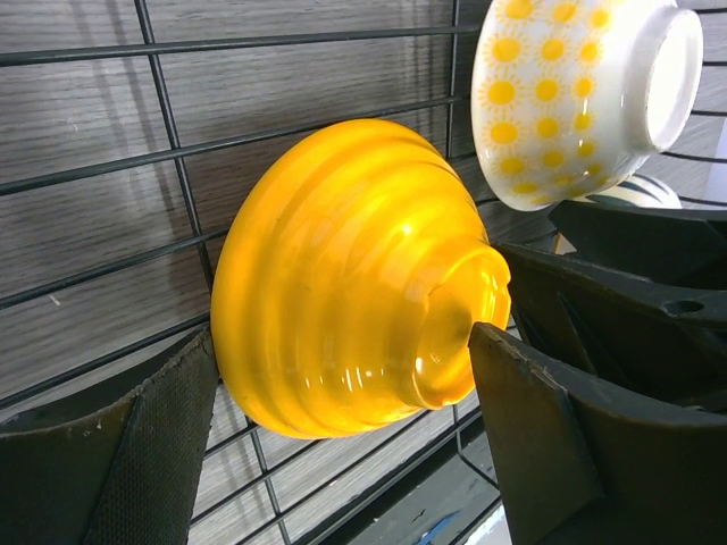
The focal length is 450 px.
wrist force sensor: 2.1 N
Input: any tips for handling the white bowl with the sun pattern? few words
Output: grip gently, may be breakable
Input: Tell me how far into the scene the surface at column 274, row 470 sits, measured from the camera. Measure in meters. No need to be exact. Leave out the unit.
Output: 0.21
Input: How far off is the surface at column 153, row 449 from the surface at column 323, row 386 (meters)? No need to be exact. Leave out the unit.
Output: 0.05
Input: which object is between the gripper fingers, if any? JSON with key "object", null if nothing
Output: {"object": "yellow-orange bowl"}
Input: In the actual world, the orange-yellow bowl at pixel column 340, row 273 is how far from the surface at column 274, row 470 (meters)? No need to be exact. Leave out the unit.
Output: 0.13
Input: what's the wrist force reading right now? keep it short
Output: 2.1 N
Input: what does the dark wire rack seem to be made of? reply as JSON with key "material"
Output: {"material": "metal"}
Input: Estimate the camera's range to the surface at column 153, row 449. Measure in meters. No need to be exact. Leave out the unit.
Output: 0.09
